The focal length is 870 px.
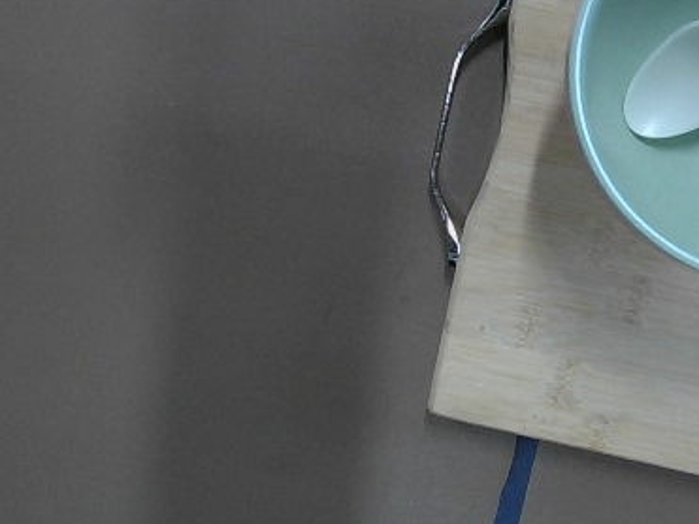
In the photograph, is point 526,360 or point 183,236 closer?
point 526,360

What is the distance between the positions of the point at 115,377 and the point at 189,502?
61 mm

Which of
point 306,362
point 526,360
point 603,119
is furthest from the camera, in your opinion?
point 306,362

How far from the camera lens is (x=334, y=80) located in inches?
14.04

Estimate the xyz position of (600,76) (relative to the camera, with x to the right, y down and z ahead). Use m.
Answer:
(0.086, -0.064, 0.291)

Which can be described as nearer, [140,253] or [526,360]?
[526,360]

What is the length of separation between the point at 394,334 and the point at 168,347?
0.312 ft

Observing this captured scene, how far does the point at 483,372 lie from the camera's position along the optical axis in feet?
1.144

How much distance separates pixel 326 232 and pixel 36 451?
15.5cm

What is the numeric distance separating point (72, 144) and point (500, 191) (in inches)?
7.06

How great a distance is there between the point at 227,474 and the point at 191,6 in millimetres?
195

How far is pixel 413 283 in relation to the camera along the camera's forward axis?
0.359 meters

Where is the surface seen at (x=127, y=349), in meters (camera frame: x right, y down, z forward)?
(-0.092, 0.036, 0.379)

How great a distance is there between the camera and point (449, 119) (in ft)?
1.152

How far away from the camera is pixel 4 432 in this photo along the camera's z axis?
390 millimetres

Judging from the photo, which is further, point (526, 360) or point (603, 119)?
point (526, 360)

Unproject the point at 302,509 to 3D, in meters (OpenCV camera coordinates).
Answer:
(-0.019, 0.103, 0.374)

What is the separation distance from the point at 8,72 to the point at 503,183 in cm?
21.2

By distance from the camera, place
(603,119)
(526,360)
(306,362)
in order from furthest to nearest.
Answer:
(306,362), (526,360), (603,119)

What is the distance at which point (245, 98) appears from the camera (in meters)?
0.363

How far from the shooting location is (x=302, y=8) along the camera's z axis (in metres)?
0.356

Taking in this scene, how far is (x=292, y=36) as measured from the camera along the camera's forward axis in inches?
14.08

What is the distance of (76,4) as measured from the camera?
0.370 m
